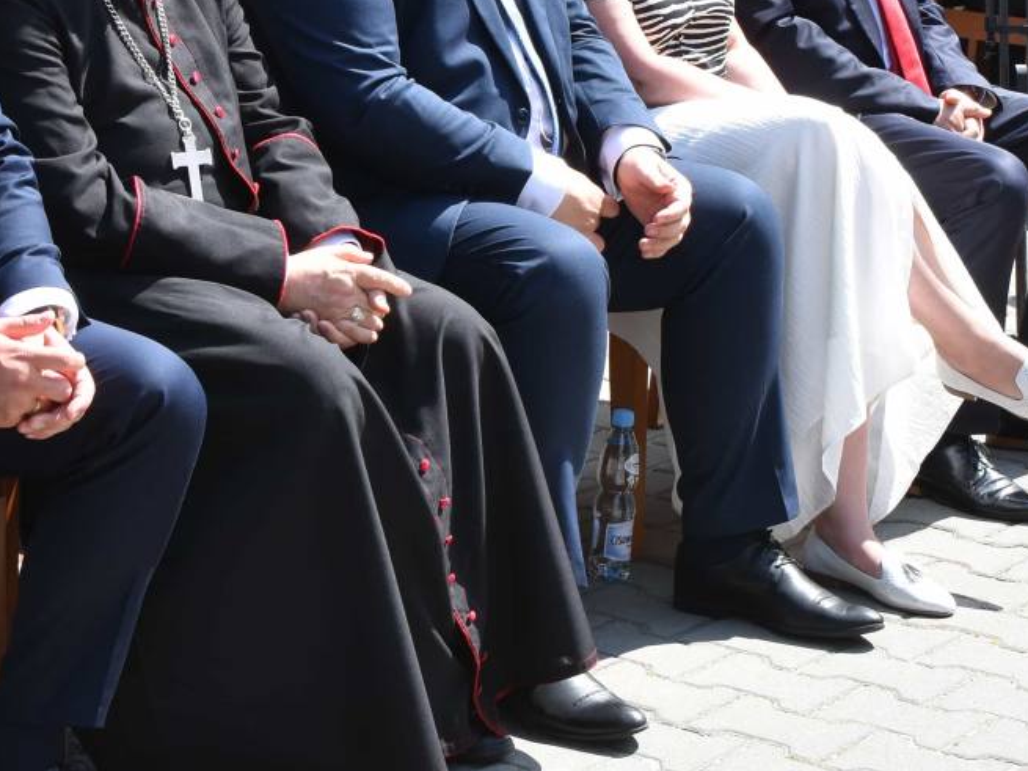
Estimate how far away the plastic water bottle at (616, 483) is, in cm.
517.6
